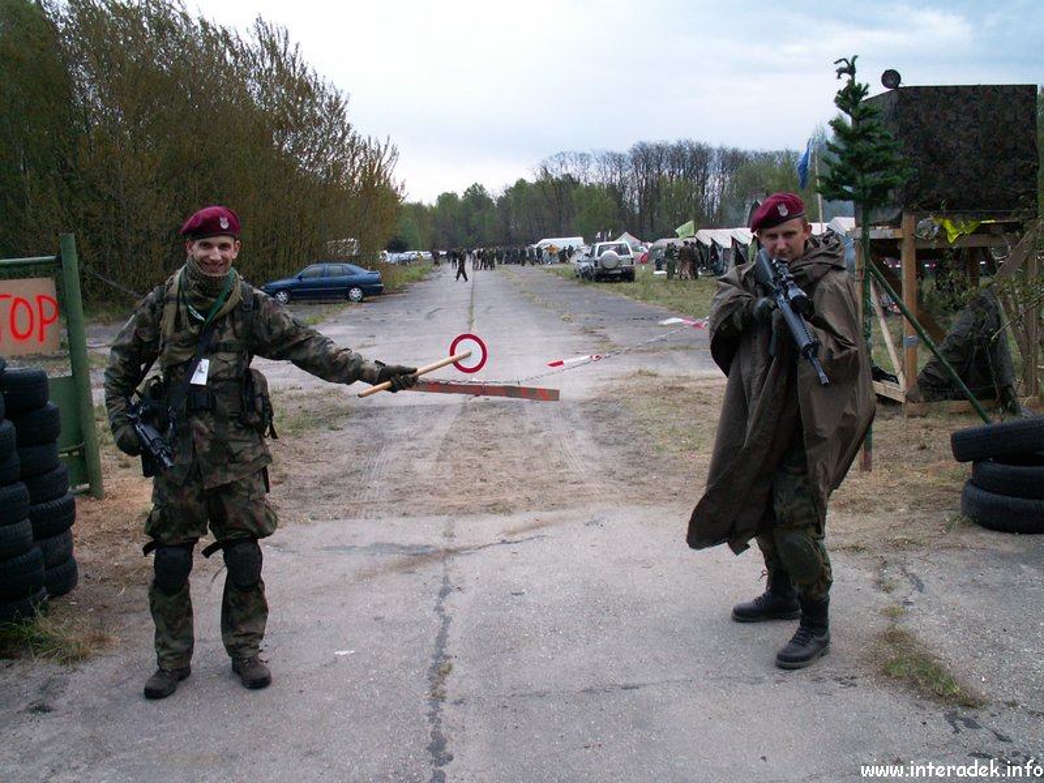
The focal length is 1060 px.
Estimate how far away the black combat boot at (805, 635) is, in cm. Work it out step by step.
Opposite edges: (826, 597), (793, 669)
Actual size ≈ 31.7 cm
Apparent size = √((826 − 793)² + (669 − 597)²) = 79 px
Depth = focal length × actual size ÷ apparent size = 1060 × 31.7 ÷ 79 = 425.3 cm
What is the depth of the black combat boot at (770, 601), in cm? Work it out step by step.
Opposite edges: (732, 608), (800, 608)
Actual size ≈ 30.0 cm
Apparent size = 800 − 732 = 68 px
Depth = focal length × actual size ÷ apparent size = 1060 × 30.0 ÷ 68 = 467.6 cm
